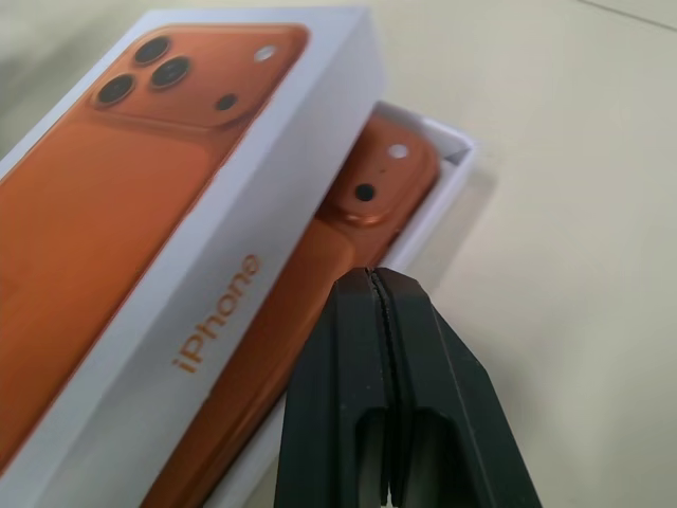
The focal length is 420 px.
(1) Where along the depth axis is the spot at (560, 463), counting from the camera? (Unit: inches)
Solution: 4.2
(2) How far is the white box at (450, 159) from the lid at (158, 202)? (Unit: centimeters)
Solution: 10.1
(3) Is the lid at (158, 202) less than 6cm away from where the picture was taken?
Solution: no
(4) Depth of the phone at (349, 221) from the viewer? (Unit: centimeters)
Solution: 12.6
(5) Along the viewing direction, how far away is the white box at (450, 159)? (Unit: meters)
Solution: 0.150
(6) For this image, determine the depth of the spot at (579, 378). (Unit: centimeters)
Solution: 11.7
